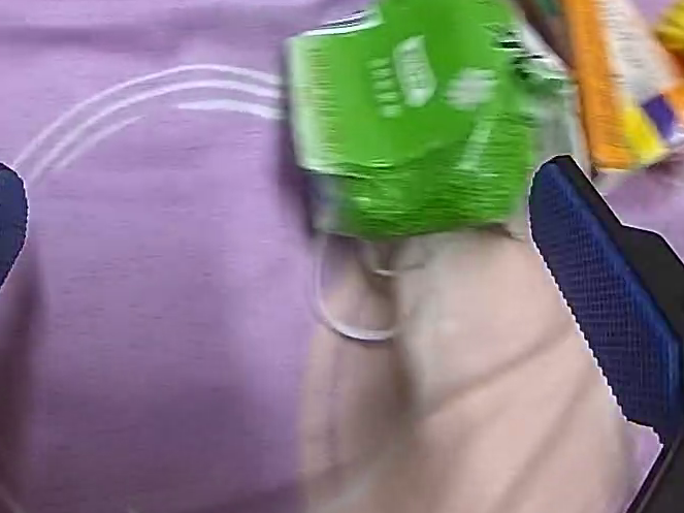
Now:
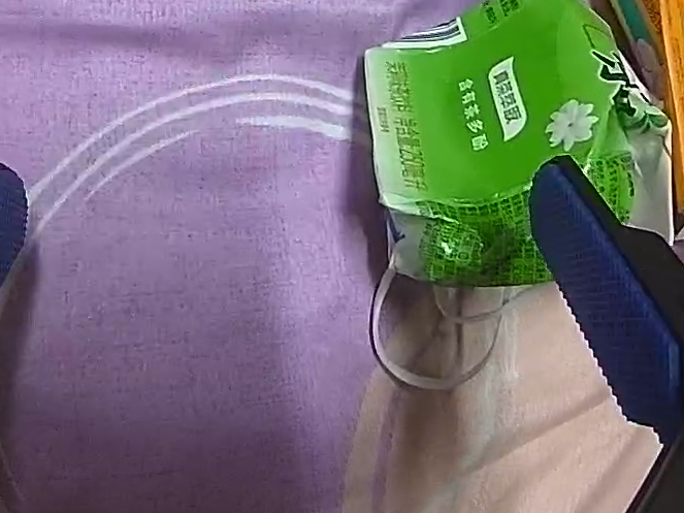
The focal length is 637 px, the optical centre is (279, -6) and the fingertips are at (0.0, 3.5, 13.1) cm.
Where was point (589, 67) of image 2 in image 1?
[482, 38]
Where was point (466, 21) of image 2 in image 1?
[382, 7]
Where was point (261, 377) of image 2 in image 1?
[213, 335]
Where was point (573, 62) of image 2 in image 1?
[468, 35]
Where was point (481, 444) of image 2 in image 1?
[427, 393]
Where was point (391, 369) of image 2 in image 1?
[333, 323]
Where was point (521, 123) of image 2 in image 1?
[430, 91]
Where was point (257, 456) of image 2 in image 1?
[216, 409]
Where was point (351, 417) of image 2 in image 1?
[299, 370]
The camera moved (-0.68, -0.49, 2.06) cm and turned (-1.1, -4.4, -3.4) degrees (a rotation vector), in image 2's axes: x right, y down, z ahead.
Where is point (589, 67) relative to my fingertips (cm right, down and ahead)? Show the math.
In image 1: (482, 38)
Lens distortion: too large to triangulate
Estimated depth ≈ 13.3 cm
Right of the camera ≈ 7.1 cm
Down from the camera ≈ 1.7 cm
Offset = (right, down, depth) - fingertips = (7.1, 1.7, 13.3) - (0.0, 3.5, 13.1) = (7.1, -1.8, 0.2) cm
Between the fingers? no
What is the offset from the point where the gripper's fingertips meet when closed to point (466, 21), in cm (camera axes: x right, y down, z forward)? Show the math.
In image 1: (382, 7)
Lens distortion: too large to triangulate
Estimated depth ≈ 16.2 cm
Right of the camera = (x - centre x) × depth / focal length = (466 - 279) × 16.2 / 637 = 4.8 cm
Down from the camera = (y - centre y) × depth / focal length = (21 - (-6)) × 16.2 / 637 = 0.7 cm
Offset = (right, down, depth) - fingertips = (4.8, 0.7, 16.2) - (0.0, 3.5, 13.1) = (4.8, -2.8, 3.1) cm
Between the fingers? no
